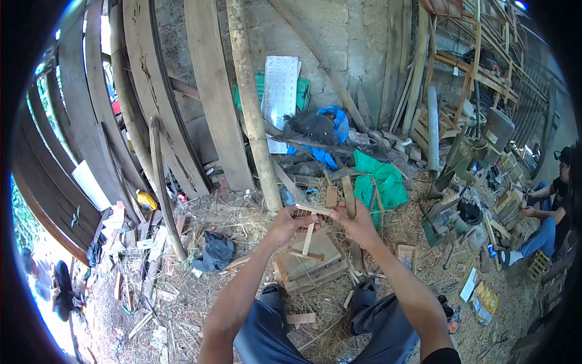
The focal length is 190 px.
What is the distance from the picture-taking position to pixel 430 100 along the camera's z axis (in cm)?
105.7

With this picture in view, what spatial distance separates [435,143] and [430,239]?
65.4 cm

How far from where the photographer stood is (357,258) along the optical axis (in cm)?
40.2

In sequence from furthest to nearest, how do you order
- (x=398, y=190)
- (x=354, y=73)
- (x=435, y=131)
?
(x=354, y=73) → (x=435, y=131) → (x=398, y=190)

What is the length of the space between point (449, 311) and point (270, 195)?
3.661ft

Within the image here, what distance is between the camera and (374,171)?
0.96 metres

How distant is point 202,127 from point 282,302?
48.09 inches

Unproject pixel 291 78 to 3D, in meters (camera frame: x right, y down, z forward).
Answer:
(-0.046, -0.712, 1.081)

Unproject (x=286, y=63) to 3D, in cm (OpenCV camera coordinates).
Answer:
(-7.5, -81.6, 104.2)

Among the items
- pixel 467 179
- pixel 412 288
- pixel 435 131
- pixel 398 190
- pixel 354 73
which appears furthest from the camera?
pixel 354 73

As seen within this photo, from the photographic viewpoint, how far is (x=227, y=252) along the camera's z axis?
849 mm

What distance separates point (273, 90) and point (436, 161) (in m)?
1.17

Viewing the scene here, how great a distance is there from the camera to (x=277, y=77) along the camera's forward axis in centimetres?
106.7

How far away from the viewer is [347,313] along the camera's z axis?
26.57 inches

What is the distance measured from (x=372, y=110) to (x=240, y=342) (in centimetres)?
166.0

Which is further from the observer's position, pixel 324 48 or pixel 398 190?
pixel 324 48

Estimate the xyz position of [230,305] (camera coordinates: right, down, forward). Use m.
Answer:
(-0.124, 0.215, 0.274)

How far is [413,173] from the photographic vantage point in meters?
1.07

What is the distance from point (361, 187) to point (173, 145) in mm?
1083

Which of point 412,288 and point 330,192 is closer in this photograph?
point 412,288

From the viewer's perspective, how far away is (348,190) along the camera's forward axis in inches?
16.80

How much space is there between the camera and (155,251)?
857mm

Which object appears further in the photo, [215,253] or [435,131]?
[435,131]
